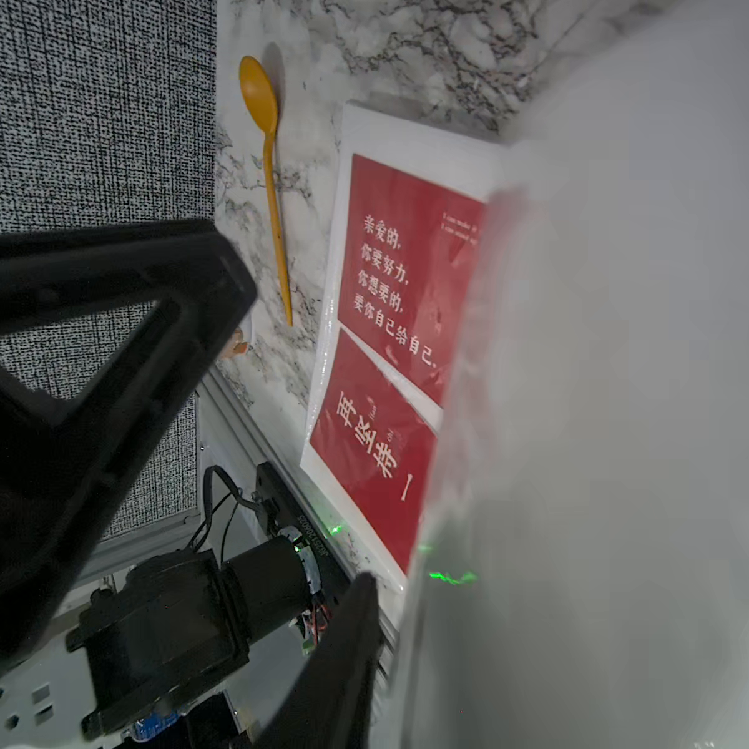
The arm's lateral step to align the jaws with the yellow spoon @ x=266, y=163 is 13 centimeters to the left.
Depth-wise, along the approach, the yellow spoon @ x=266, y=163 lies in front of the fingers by 28 centimeters.
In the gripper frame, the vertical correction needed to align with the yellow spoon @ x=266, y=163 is 7 centimeters up.
